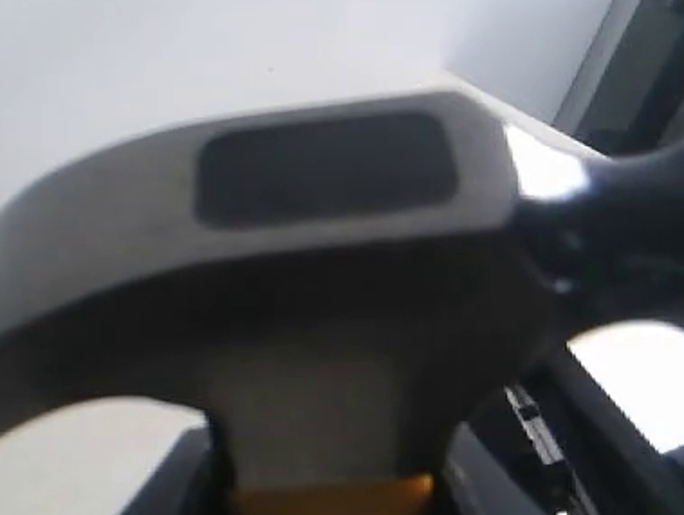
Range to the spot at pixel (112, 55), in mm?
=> 522 millimetres.
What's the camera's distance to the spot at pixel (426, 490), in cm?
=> 9.6 centimetres.
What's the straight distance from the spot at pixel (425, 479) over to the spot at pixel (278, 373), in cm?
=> 2.7 centimetres.
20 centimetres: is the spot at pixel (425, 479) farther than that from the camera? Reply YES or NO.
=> NO.
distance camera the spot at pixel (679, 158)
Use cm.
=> 7.6 centimetres.
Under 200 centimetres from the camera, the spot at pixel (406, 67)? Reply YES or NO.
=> YES.
